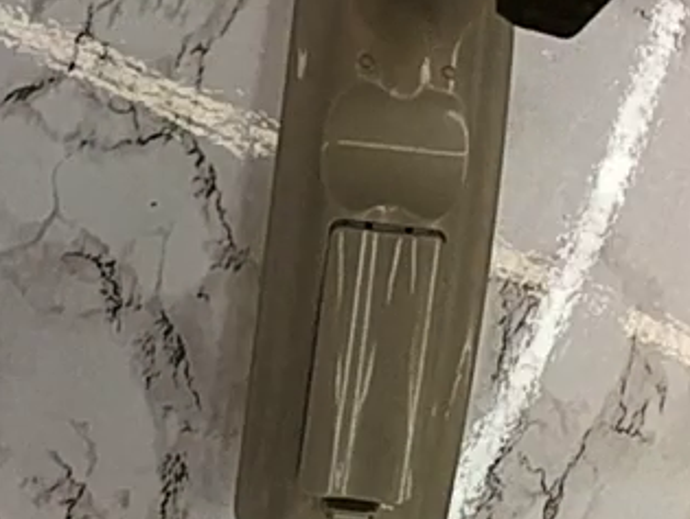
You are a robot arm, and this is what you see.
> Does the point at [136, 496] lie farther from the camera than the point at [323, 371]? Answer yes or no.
yes
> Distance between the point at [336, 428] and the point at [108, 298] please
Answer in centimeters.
6.2
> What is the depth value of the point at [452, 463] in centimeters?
16.1
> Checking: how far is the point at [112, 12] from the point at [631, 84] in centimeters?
12.9
